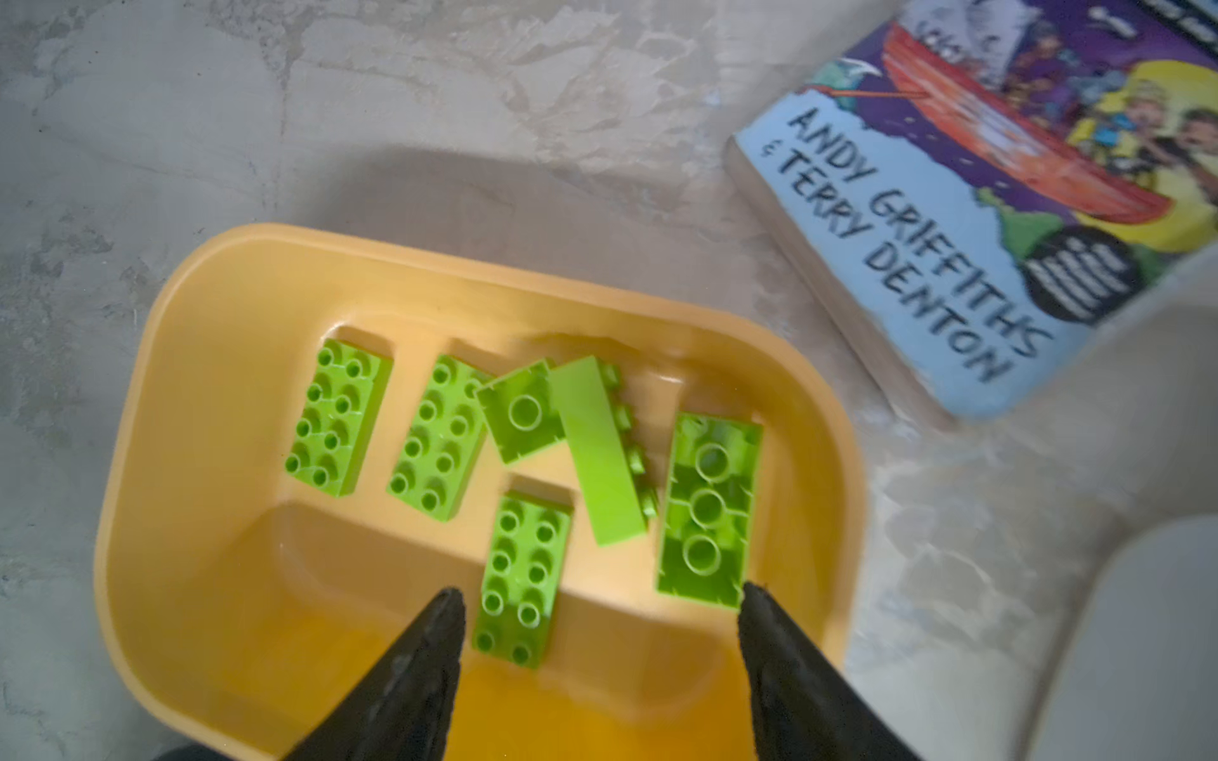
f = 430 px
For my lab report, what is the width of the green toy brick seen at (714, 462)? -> 32mm.
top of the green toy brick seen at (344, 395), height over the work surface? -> 17mm.
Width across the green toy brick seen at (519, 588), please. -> 33mm.
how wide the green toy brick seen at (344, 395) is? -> 34mm.
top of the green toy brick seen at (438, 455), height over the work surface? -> 17mm.
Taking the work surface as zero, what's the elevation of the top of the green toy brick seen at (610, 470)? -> 33mm.
